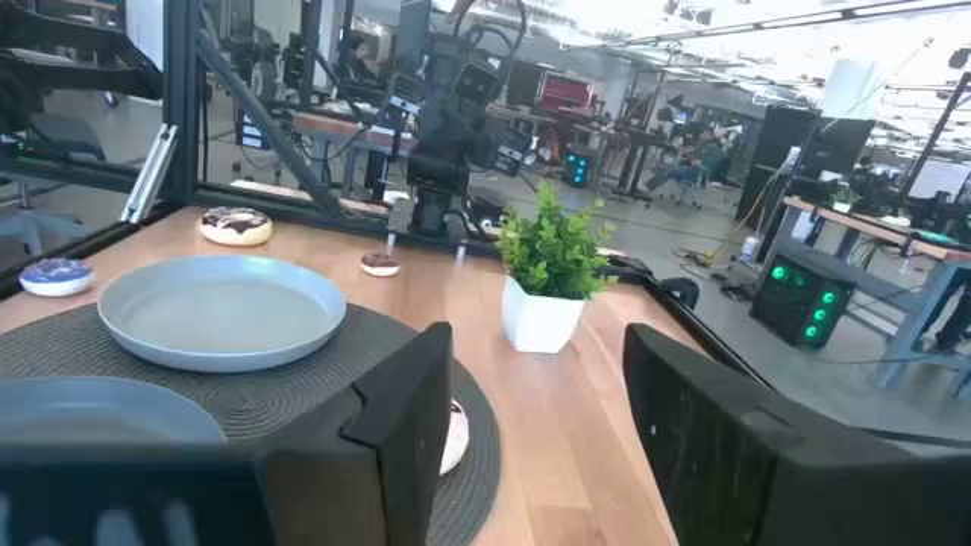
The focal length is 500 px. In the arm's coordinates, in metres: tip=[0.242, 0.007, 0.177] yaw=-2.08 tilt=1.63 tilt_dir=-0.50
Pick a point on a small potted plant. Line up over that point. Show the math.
Small potted plant: pixel (548, 244)
Going straight down, the gripper lands: below the picture
Error right in the picture ≈ 0.063 m
Error up in the picture ≈ 0.357 m
Picture right, in the arm's axes = (cos(yaw), sin(yaw)) = (cos(-2.08), sin(-2.08)) = (-0.487, -0.873)
Picture up, in the arm's axes = (-sin(yaw), cos(yaw)) = (0.873, -0.487)
Move = error right · picture right + error up · picture up = 0.063 · (-0.487, -0.873) + 0.357 · (0.873, -0.487) = (0.281, -0.229) m
New position = tip + move = (0.242, 0.007) + (0.281, -0.229) = (0.523, -0.222) m
Length of the move = √(0.281² + (-0.229)²) = 0.362 m
Lined up to begin with (within 0.02 m)? 0.362 ≥ 0.02, so no
